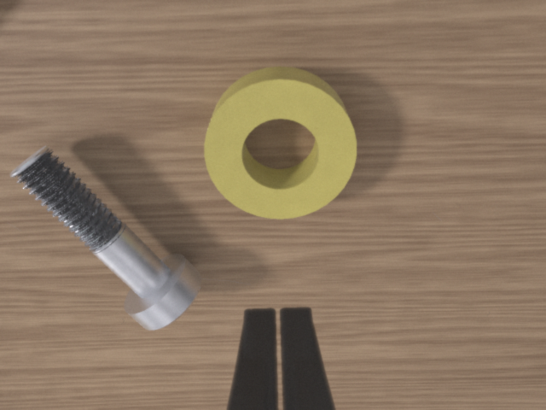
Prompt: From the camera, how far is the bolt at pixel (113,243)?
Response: 19 centimetres

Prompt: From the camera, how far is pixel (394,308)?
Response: 25 centimetres

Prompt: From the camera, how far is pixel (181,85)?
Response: 18 centimetres

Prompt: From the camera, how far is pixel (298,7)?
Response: 17 centimetres

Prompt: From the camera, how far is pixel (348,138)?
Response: 17 centimetres

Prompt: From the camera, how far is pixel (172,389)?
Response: 29 centimetres

